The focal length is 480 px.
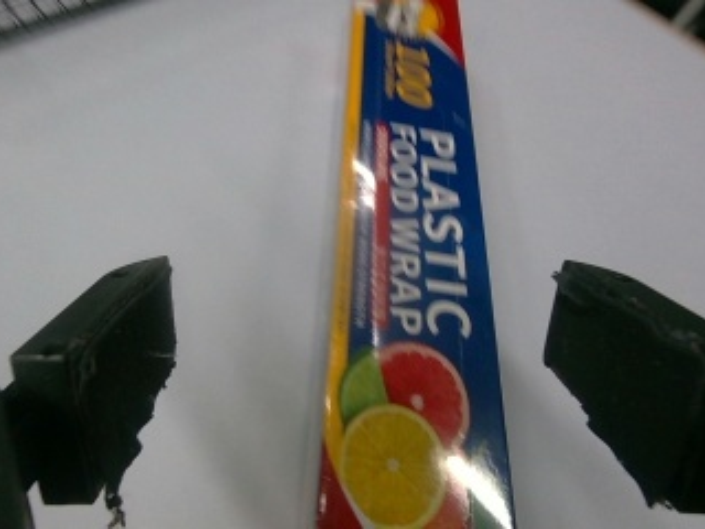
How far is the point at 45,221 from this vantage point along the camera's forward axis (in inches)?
8.08

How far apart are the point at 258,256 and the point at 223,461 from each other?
3.44 inches

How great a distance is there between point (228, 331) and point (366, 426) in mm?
86

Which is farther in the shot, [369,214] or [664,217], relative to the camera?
[664,217]

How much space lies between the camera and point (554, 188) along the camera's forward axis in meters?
0.263

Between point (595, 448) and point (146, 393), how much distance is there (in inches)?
7.34

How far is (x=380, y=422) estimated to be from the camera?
13.5 cm

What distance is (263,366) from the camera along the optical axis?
192 millimetres

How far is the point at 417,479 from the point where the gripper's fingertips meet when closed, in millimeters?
56

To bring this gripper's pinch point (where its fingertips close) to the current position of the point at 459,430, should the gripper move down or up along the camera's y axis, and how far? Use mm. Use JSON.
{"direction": "down", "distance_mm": 40}

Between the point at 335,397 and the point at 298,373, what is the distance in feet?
0.195

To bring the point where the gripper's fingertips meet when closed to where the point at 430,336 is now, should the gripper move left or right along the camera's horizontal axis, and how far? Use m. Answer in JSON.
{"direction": "right", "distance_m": 0.024}

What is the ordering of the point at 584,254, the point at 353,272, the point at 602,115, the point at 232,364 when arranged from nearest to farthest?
the point at 353,272
the point at 232,364
the point at 584,254
the point at 602,115

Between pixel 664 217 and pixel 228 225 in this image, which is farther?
pixel 664 217

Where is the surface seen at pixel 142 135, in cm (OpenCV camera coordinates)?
(-10.8, -6.6, 23.6)

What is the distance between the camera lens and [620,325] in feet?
0.260

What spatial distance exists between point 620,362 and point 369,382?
0.073 meters

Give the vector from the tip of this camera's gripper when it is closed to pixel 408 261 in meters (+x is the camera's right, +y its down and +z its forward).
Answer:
(0.019, -0.008, 0.048)

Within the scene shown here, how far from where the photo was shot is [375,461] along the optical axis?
0.425 feet

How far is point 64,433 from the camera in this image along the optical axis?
0.202 feet

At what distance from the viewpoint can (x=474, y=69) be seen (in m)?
0.299

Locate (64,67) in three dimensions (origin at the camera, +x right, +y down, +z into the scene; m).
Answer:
(-0.158, -0.109, 0.250)

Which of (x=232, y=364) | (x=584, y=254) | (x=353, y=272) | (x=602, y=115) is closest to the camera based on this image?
(x=353, y=272)

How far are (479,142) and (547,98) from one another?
63 mm

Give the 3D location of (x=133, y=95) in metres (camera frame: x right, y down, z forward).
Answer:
(-0.118, -0.091, 0.247)

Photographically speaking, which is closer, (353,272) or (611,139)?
(353,272)

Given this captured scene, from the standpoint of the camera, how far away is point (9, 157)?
217mm
